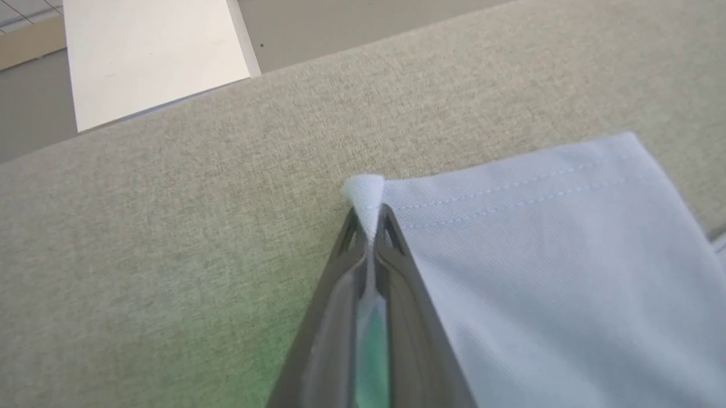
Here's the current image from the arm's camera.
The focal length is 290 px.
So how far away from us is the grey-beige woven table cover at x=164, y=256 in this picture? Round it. 10 cm
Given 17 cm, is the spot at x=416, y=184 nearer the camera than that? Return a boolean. True
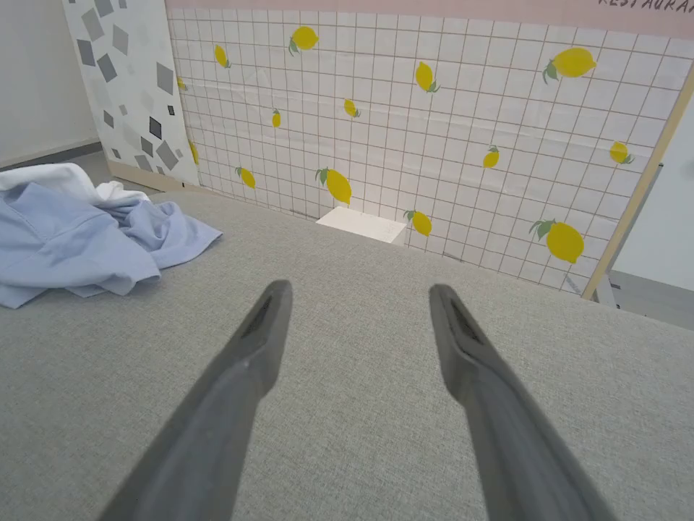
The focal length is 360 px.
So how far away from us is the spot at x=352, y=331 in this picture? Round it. 31 cm
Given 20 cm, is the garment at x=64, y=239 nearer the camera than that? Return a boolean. False
